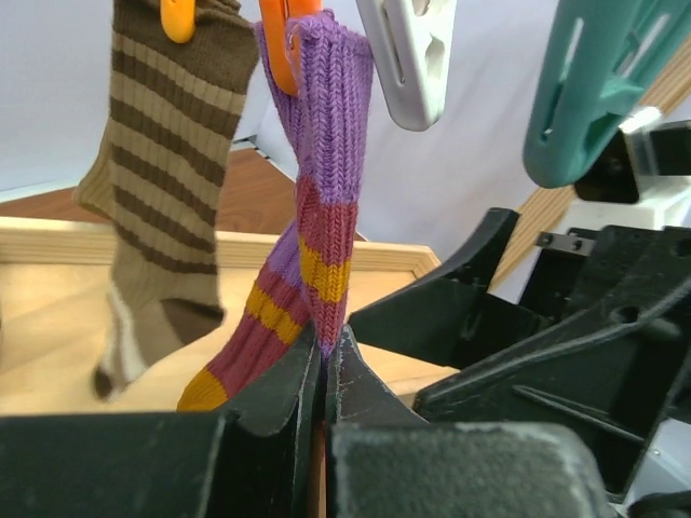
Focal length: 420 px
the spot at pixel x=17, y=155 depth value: 47.5 cm.
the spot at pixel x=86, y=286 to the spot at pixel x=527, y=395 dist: 43.0 cm.
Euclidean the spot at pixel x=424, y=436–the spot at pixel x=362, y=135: 8.2 cm.
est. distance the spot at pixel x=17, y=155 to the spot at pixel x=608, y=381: 59.8 cm.
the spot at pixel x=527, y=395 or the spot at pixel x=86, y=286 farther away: The spot at pixel x=86, y=286.
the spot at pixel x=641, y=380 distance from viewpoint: 14.9 cm.
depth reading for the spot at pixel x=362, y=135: 10.2 cm.
